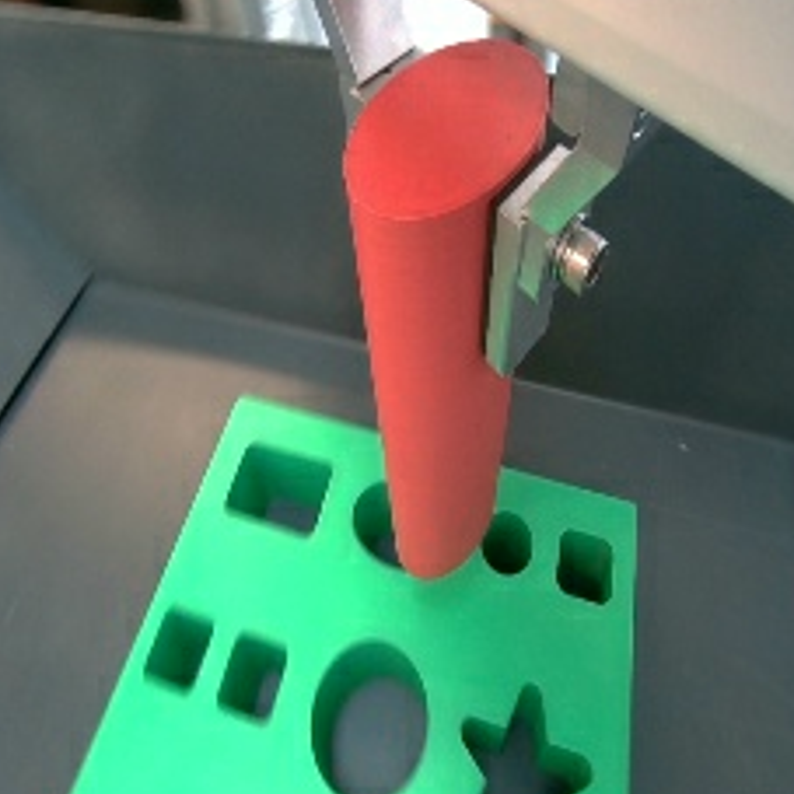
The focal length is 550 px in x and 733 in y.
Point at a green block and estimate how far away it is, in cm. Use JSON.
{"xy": [197, 739], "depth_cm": 24.3}
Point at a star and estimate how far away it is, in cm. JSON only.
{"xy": [529, 778], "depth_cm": 27.2}
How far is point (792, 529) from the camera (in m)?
0.332
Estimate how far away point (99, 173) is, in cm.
38.8
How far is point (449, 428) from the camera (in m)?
0.156
